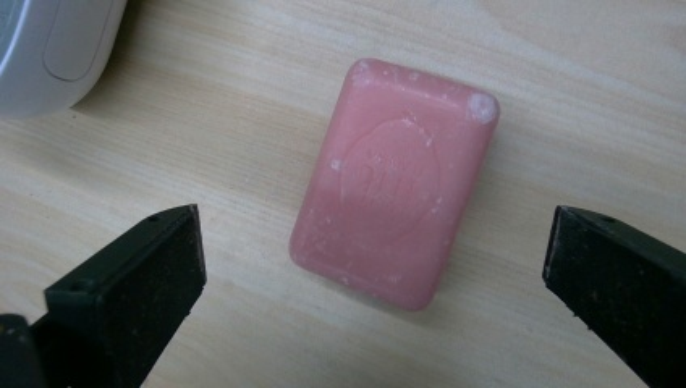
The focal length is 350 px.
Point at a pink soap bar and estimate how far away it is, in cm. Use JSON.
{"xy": [413, 125], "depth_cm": 11.4}
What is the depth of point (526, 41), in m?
0.14
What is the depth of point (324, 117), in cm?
15.2
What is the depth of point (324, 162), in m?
0.12
